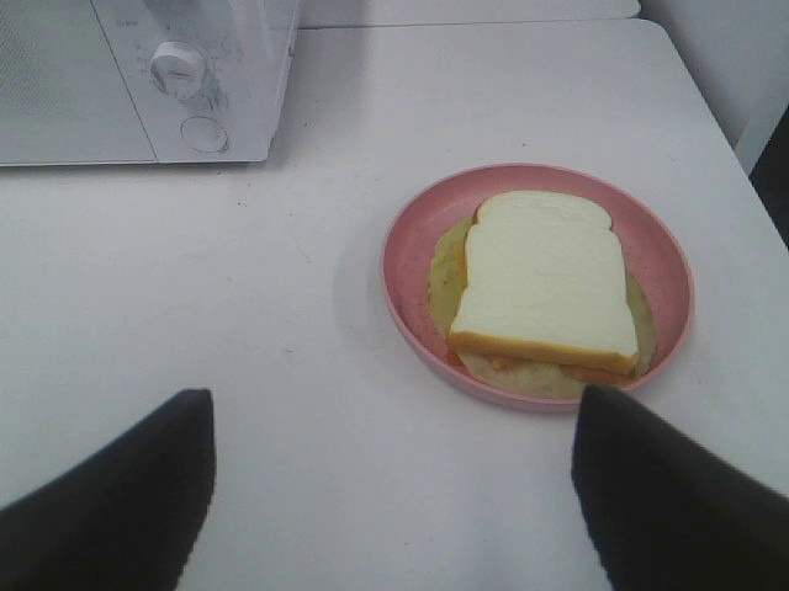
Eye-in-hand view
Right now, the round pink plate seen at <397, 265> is 12.9 in from the gripper tips.
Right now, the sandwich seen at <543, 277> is 11.2 in from the gripper tips.
